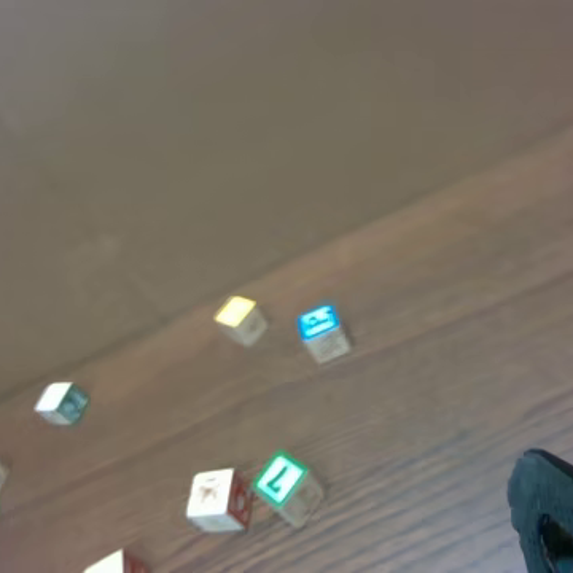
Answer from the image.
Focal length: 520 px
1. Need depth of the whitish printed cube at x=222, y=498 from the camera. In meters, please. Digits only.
0.334
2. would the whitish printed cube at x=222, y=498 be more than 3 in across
no
